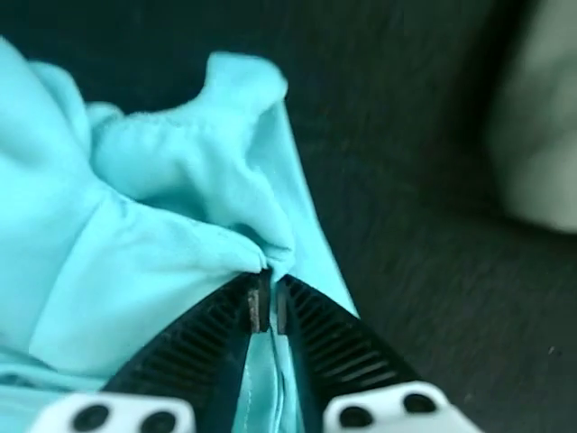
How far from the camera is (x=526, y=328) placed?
159mm

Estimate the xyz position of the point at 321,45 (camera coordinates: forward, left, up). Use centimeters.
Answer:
(12.3, -1.1, 4.9)

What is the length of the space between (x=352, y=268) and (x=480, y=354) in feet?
0.216

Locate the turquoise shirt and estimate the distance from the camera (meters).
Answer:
(161, 253), 0.131 meters

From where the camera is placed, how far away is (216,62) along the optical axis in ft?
0.409

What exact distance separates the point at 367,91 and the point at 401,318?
0.086 meters

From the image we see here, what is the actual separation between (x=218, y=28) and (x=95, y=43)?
3.8 centimetres

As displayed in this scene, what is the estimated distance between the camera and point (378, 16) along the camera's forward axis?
120 millimetres

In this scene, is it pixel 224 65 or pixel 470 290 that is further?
pixel 470 290

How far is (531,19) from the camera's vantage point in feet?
0.373

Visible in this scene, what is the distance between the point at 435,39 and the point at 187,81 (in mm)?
75

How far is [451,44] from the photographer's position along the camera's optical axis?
0.122 m

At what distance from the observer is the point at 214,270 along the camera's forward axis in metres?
0.131

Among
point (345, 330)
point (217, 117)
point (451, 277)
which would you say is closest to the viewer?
point (345, 330)

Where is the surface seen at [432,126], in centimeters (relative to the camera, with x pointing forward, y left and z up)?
(13.1, -4.7, 2.7)

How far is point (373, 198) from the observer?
0.140 metres

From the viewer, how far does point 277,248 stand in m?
0.136

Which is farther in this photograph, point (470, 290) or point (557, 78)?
point (470, 290)
